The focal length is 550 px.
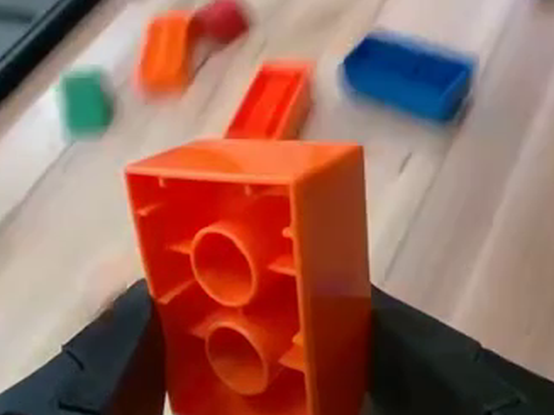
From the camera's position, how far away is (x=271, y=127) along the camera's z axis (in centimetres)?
31.2

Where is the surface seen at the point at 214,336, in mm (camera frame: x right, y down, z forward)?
(-10, 20, 86)

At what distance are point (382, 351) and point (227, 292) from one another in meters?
0.025

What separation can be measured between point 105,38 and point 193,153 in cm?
39.1

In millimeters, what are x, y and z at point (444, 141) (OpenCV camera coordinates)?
(88, -35, 308)

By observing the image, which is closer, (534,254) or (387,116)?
(534,254)

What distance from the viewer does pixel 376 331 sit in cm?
8.8

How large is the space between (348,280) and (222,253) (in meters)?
0.019

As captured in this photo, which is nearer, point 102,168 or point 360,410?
point 360,410

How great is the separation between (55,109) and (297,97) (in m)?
0.191

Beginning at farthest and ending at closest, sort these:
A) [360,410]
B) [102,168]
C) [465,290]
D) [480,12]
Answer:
1. [480,12]
2. [102,168]
3. [465,290]
4. [360,410]

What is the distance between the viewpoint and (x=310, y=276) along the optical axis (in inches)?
2.98

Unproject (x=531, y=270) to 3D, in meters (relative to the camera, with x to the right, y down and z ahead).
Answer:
(0.110, 0.028, 0.257)

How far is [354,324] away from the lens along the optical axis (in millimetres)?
89

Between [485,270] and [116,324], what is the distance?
0.702 feet

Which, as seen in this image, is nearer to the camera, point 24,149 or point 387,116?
point 387,116

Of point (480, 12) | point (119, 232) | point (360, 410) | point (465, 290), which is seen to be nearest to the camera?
point (360, 410)

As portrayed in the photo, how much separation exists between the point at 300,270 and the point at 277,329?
13 mm

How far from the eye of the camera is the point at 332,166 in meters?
0.079

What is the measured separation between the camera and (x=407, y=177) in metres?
0.298

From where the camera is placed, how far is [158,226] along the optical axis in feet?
0.283

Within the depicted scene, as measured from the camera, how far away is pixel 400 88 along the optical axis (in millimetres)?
308

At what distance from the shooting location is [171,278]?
3.50 inches
